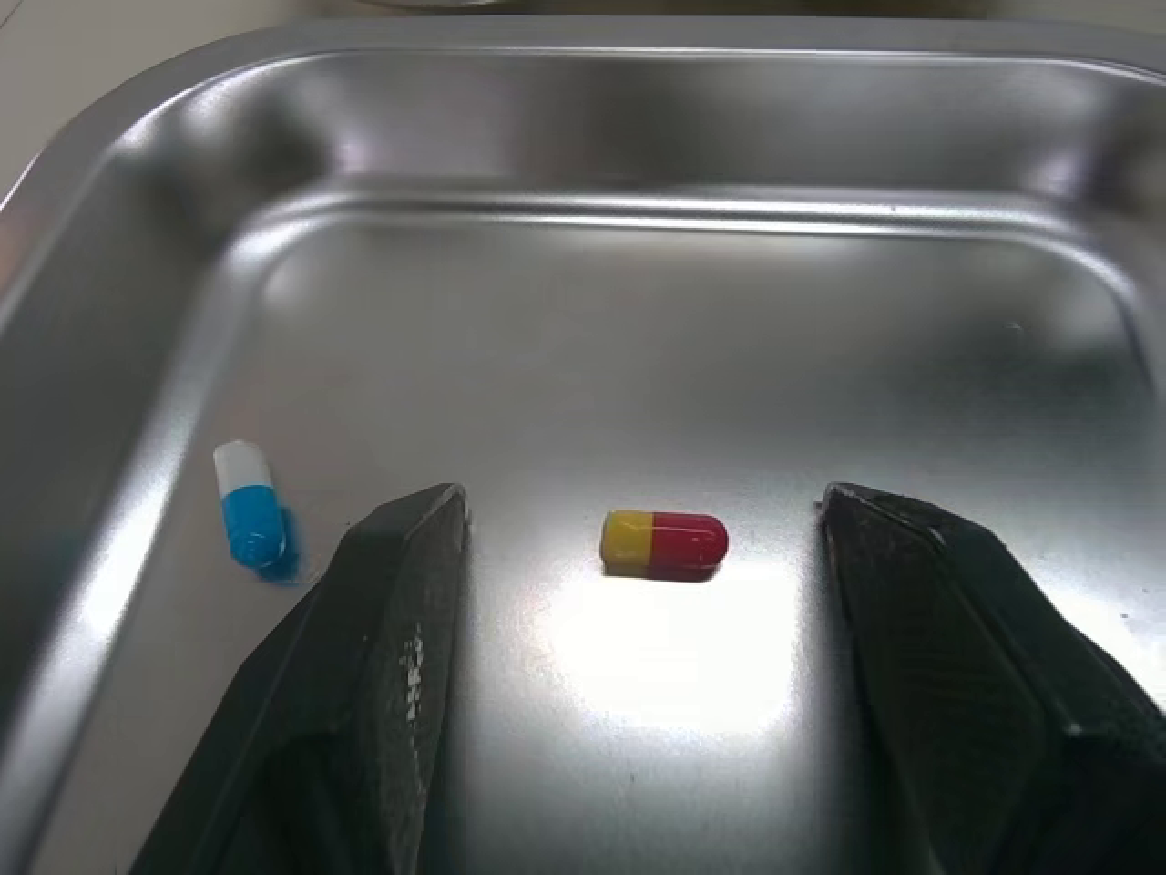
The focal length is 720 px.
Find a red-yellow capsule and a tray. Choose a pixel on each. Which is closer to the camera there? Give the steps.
Red-yellow capsule: pixel (649, 545), depth ≈ 9.6 cm
Tray: pixel (576, 268), depth ≈ 12.8 cm
Compare the depths: 9.6 < 12.8
Closer to the camera: red-yellow capsule
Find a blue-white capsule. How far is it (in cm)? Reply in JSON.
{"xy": [252, 518], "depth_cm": 9.8}
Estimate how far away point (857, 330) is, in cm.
12.0
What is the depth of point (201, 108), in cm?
12.4
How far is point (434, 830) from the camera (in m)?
0.084
